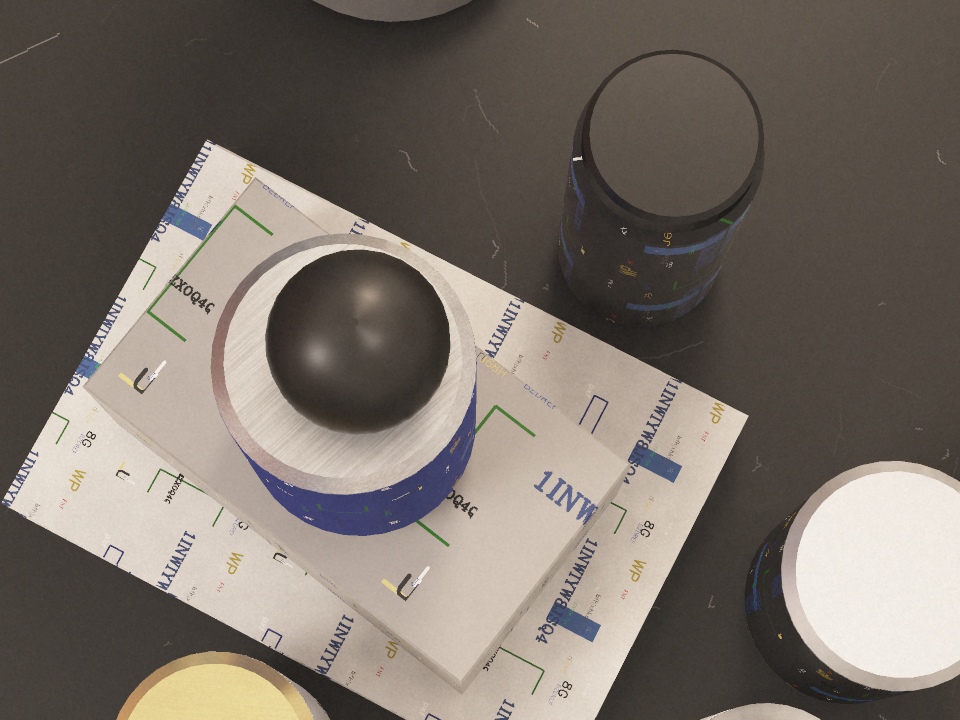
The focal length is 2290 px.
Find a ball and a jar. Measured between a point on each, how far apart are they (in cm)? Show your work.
Ball: at (358, 341), depth ≈ 58.5 cm
Jar: at (658, 186), depth ≈ 71.1 cm
Gap across the image ≈ 9.9 cm
Depth gap = 71.1 − 58.5 = 12.6 cm
Total distance = √(gap across the image² + depth gap²) = √(9.9² + 12.6²) = 16.0 cm
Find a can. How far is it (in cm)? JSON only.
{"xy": [862, 586], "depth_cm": 73.1}
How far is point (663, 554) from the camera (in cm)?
81.0
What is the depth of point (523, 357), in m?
0.82
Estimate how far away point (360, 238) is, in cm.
64.3
